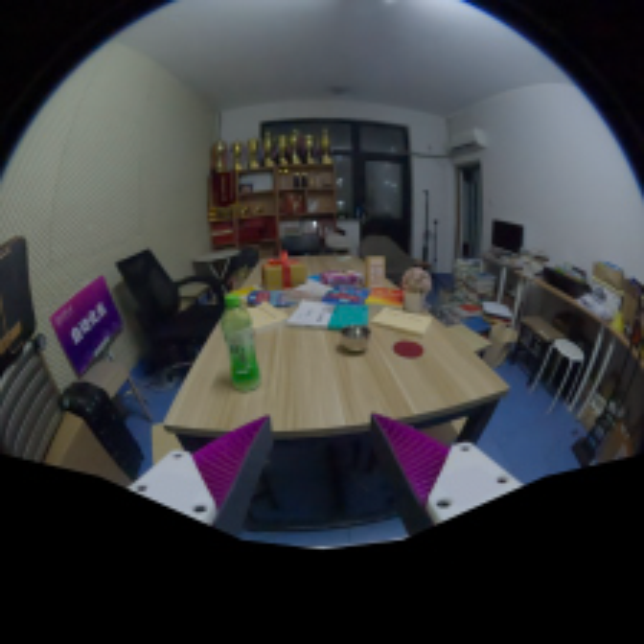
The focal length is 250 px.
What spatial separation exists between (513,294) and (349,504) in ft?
9.67

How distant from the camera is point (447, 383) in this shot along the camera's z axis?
54.1 cm

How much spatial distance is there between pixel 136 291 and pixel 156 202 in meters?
1.09

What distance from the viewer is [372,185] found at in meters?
3.44

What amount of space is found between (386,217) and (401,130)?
5.223 ft

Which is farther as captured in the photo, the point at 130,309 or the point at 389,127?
the point at 389,127

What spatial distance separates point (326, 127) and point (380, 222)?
1.78m

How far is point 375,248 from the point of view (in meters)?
3.19

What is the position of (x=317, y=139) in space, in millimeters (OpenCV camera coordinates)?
(-88, -2686, 3009)

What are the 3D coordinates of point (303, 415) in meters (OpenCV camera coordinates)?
(-0.040, 0.189, 0.475)

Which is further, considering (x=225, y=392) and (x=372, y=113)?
(x=372, y=113)

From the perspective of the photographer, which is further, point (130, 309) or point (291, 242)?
point (291, 242)

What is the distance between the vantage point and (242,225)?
10.570 ft

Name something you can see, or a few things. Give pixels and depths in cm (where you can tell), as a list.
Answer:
- red lid-like disc (409, 349): 68.4 cm
- long wooden table (311, 386): 55.6 cm
- shelf (274, 182): 305.0 cm
- monitor (510, 240): 222.4 cm
- purple sign (87, 323)
- green plastic bottle (240, 343): 49.4 cm

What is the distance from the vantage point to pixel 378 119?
9.535ft

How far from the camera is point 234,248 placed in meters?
3.32

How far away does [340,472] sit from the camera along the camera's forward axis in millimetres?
919

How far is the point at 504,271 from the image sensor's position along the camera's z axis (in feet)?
7.22
